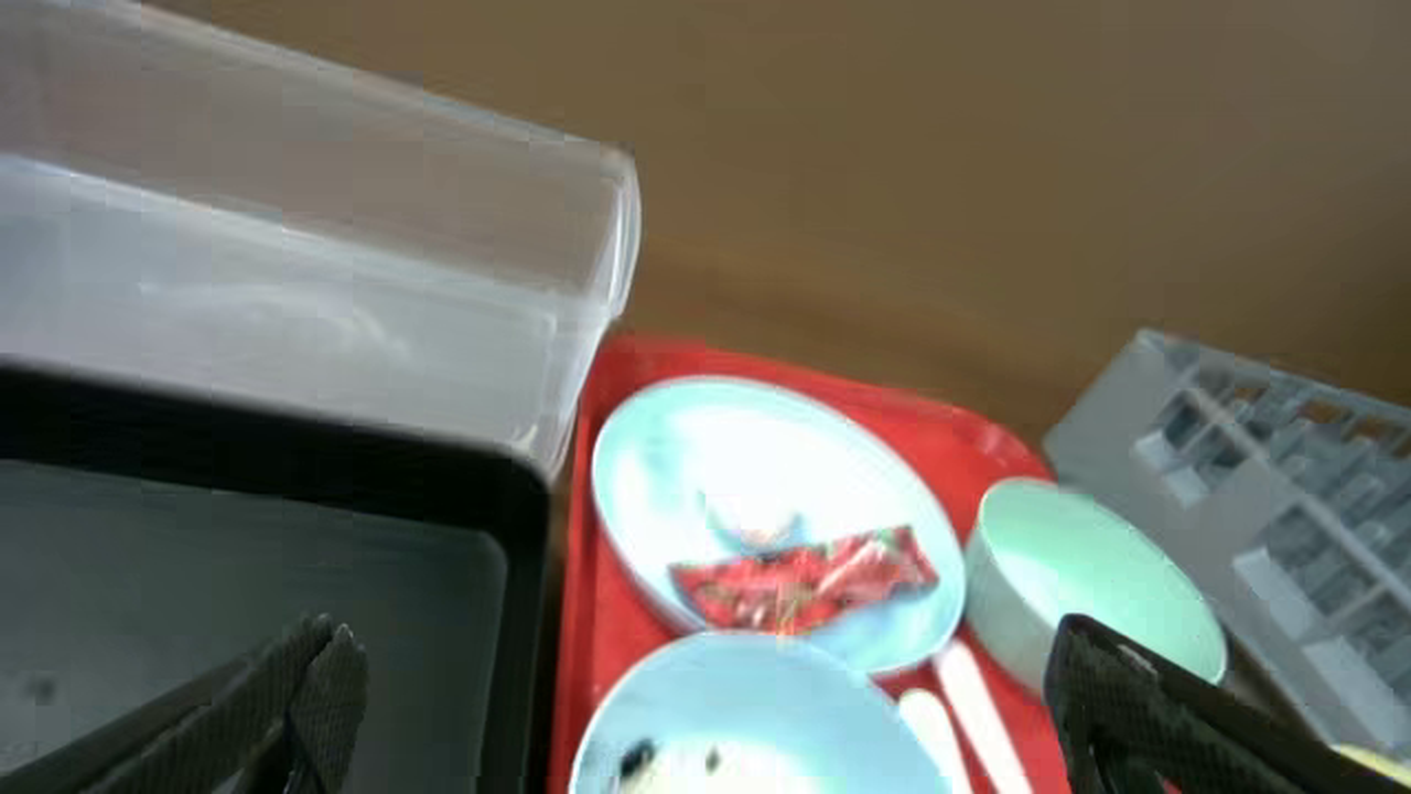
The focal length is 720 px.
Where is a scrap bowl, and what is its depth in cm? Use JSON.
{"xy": [739, 717], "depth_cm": 25.9}
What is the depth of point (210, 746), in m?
0.07
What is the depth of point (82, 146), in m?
0.39
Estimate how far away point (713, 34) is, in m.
0.51
